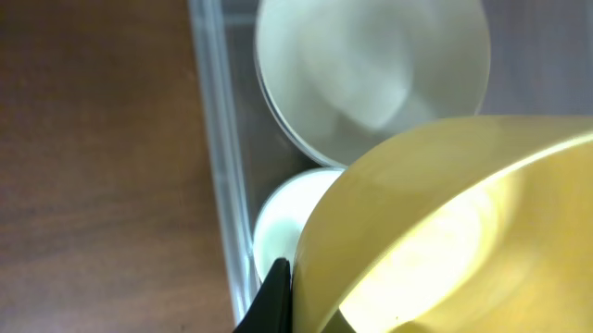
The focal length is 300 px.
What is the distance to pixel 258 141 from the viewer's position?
0.296 m

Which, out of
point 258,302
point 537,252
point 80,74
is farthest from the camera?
point 80,74

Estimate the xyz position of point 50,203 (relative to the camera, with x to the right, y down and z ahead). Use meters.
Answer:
(-0.215, 0.031, 0.258)

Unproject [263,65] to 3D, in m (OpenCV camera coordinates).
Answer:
(-0.026, -0.077, 0.226)

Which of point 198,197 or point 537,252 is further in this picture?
point 198,197

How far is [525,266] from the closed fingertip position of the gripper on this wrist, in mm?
104

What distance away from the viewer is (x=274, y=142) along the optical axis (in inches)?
11.79

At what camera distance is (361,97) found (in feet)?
0.957

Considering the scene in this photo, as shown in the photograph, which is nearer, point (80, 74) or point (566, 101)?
point (80, 74)

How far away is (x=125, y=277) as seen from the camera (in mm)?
270

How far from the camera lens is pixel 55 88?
260mm

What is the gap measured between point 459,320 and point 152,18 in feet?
1.072

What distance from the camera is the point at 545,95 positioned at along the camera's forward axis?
37.2cm

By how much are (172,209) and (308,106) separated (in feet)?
0.518

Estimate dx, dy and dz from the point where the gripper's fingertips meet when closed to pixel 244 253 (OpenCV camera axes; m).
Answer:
(-0.051, 0.051, 0.197)

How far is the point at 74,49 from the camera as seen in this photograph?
0.864 feet

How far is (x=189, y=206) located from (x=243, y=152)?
2.83 inches

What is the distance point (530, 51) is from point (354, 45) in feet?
0.813

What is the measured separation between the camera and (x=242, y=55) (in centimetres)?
29.4

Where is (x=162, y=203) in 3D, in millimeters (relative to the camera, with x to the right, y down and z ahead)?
(-125, 33, 277)

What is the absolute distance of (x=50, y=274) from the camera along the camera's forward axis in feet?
0.845

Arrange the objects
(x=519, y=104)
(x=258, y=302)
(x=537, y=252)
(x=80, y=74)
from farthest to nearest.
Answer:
1. (x=519, y=104)
2. (x=80, y=74)
3. (x=537, y=252)
4. (x=258, y=302)

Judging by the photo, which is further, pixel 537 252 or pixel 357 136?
pixel 357 136

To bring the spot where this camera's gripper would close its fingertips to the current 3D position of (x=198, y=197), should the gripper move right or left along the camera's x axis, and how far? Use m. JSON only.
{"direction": "left", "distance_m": 0.093}

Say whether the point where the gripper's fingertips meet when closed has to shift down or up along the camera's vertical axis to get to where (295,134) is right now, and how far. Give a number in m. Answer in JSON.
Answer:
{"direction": "up", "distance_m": 0.059}

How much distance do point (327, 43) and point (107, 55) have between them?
20.0cm

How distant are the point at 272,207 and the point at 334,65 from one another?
145 mm
